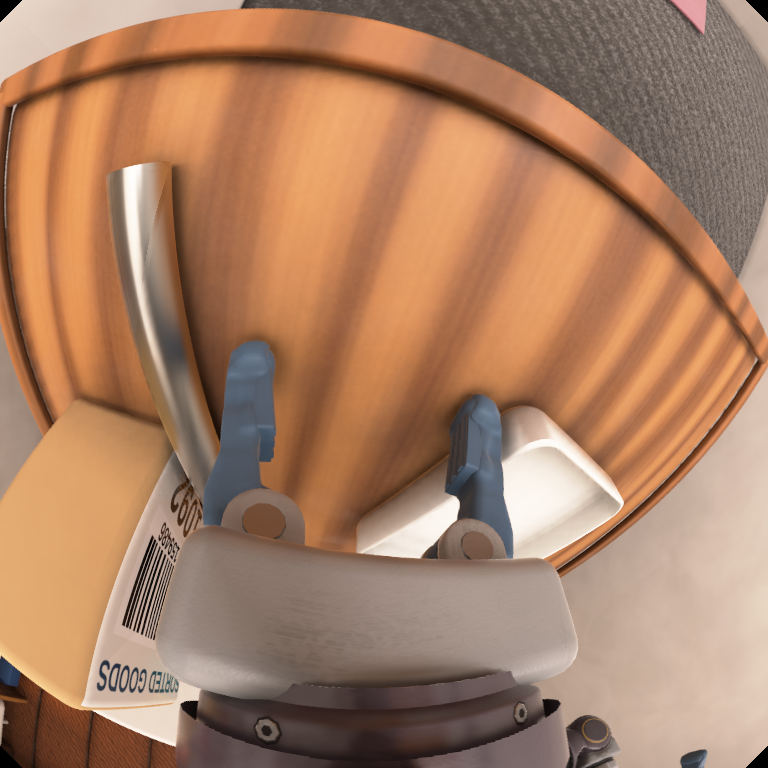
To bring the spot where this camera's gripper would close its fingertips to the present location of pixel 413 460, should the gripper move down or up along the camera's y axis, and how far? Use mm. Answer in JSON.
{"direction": "down", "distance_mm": 35}

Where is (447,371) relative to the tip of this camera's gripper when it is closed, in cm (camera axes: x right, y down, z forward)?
(3.0, -0.7, -0.3)

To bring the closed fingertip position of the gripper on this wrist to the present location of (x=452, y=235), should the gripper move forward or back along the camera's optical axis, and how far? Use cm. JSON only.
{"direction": "back", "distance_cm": 3.3}

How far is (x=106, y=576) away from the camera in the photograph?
2.63 inches

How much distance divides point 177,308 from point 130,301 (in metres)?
0.017

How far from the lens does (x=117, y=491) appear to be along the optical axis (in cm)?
9.3

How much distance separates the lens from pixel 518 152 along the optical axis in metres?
0.073

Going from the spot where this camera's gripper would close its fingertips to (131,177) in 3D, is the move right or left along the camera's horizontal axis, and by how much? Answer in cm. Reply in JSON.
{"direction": "left", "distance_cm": 6.4}

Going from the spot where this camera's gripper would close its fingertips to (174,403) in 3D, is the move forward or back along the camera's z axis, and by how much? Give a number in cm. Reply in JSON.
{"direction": "back", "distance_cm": 2.3}

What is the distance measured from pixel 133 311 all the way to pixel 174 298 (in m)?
0.015

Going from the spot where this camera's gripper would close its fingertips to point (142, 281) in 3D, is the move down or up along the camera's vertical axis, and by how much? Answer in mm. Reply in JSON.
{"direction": "up", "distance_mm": 33}

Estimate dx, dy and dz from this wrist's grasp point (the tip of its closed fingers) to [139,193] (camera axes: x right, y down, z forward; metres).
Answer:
(-0.062, -0.055, -0.064)

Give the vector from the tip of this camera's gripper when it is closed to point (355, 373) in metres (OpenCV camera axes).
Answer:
(-0.005, -0.006, -0.003)

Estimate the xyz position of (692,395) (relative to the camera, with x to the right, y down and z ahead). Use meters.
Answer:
(0.197, 0.007, 0.135)

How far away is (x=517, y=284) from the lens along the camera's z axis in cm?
10.0

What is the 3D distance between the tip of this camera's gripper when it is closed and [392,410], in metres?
0.015

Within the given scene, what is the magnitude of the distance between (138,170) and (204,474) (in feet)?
0.402

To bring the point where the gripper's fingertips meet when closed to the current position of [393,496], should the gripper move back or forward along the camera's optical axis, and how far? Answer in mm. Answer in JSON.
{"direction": "forward", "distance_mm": 40}

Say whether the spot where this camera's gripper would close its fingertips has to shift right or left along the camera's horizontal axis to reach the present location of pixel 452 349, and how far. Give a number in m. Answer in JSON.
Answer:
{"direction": "right", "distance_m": 0.031}

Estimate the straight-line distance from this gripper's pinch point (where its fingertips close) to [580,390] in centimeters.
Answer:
9.7
